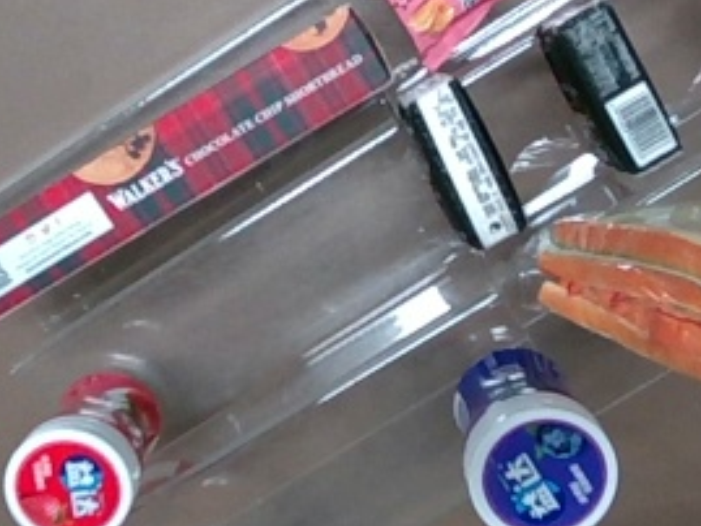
> Find the distance between the spot at [285, 428] and the camera. (in inches) Round it.
The camera is 20 inches from the spot at [285, 428].
> For this photo, is the spot at [407, 14] or the spot at [519, 472] closer to the camera?
The spot at [519, 472] sits closer.
> If I'm looking through this camera, how far away is the spot at [676, 509]? (in inches) Round it.
Maybe 24 inches.
> If you stretched a string from the spot at [558, 157] straight to the spot at [285, 428], how long would it be? (in inches) Round it.
Approximately 8 inches.
> How much distance lies between the spot at [676, 509] and the spot at [519, 472], point to point? (in inches) Round it.
The distance is about 12 inches.
> Find the depth of the spot at [376, 16]. (in inches) Round it.
About 22 inches from the camera.
> how far away is the spot at [407, 14] from the spot at [214, 410]
(in inches) Round it.
Looks like 10 inches.
> How far off is the spot at [214, 410] from whoever took this picture? (in inches) Round it.
The spot at [214, 410] sits about 23 inches away.
